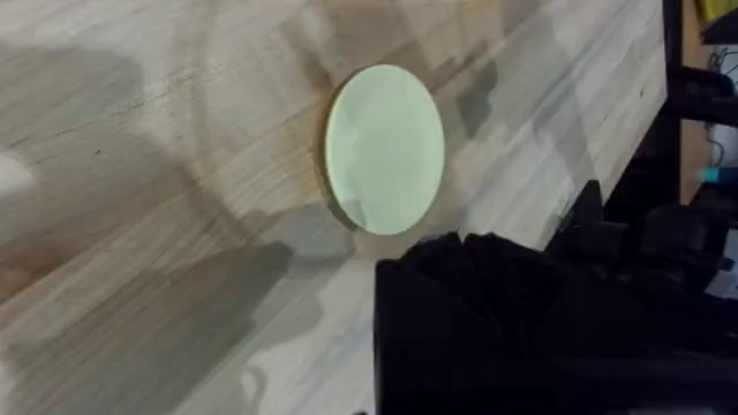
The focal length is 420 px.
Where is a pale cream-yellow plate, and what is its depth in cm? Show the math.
Pixel: (385, 127)
Endpoints: (384, 65), (384, 234)
Apparent size = 234 - 65 = 169 px
Real size: about 11.4 cm
Depth = focal length * real size / apparent size = 420 * 11.4 / 169 = 28.3 cm
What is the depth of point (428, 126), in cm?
31.4
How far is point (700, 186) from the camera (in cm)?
196.2
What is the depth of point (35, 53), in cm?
16.1
